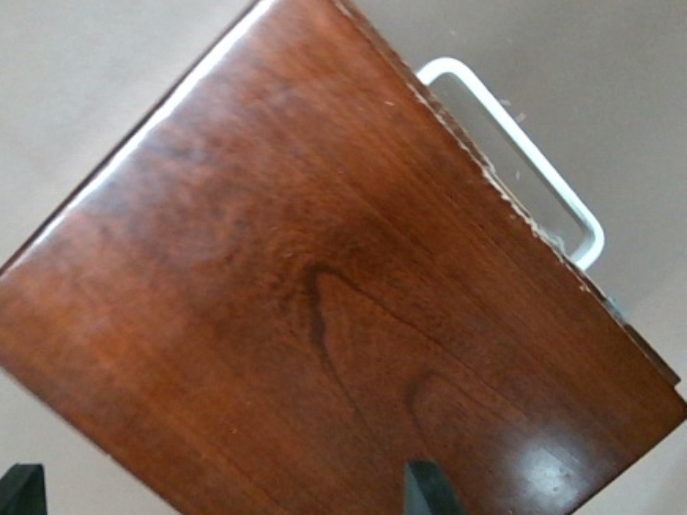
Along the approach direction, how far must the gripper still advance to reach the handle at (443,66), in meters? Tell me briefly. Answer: The handle at (443,66): 0.209 m.
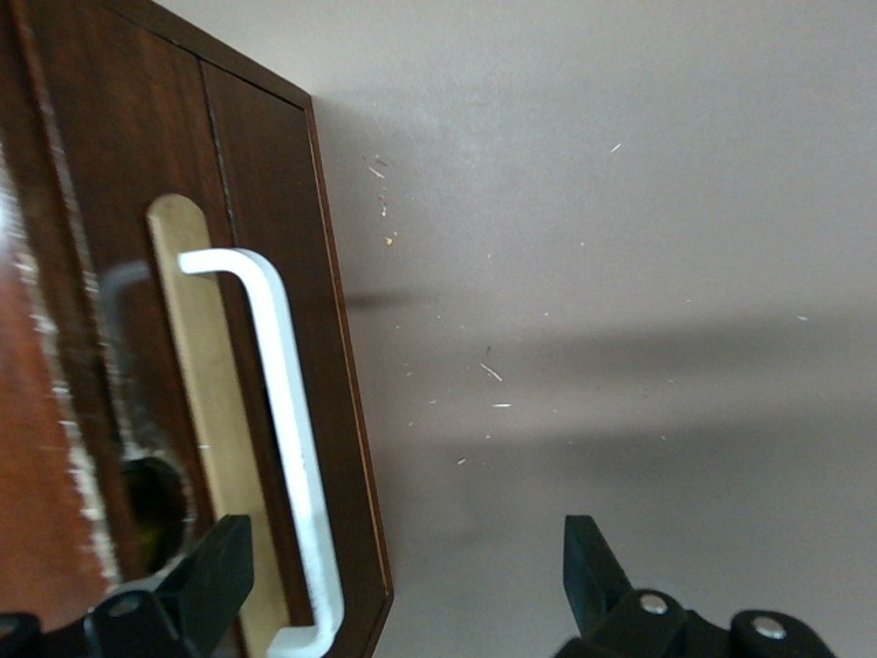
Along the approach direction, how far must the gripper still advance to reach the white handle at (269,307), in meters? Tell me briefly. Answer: The white handle at (269,307): 0.021 m.
